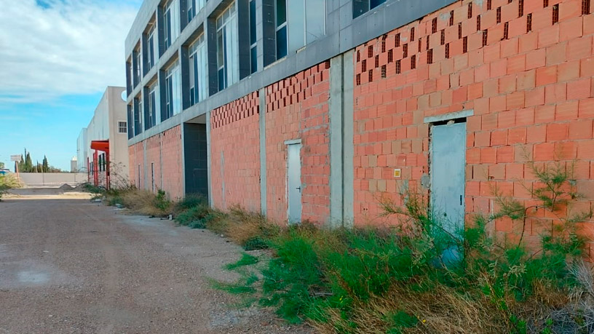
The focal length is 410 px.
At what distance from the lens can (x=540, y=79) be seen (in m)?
4.33

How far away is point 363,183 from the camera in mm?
7105

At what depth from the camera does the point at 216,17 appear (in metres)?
14.8

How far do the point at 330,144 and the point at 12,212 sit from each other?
1664 centimetres

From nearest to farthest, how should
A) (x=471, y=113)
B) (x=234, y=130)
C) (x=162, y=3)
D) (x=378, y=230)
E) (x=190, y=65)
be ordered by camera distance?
(x=471, y=113) < (x=378, y=230) < (x=234, y=130) < (x=190, y=65) < (x=162, y=3)

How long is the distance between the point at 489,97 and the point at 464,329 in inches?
117

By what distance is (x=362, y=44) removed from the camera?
23.3ft

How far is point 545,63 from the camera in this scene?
4.29 meters

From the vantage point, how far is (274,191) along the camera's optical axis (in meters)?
10.3

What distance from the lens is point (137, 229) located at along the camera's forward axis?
1210cm

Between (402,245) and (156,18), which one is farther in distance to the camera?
(156,18)

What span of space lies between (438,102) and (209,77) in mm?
11025

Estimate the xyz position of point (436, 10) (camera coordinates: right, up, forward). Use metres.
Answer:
(1.93, 2.17, 5.64)

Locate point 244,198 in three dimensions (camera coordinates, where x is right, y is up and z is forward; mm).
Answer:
(-1567, -930, 12102)

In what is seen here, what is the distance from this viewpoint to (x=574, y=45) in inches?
159

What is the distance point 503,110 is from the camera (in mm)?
4727

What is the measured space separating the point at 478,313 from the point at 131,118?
3220cm

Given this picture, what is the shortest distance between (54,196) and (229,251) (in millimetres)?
29135

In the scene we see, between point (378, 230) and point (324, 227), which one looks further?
point (324, 227)

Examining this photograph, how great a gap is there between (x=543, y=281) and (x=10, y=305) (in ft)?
19.7

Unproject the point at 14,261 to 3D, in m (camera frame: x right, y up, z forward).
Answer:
(-5.38, -1.80, 7.77)

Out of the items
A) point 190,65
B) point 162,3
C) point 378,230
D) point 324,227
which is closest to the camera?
point 378,230

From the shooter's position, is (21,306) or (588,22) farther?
(21,306)
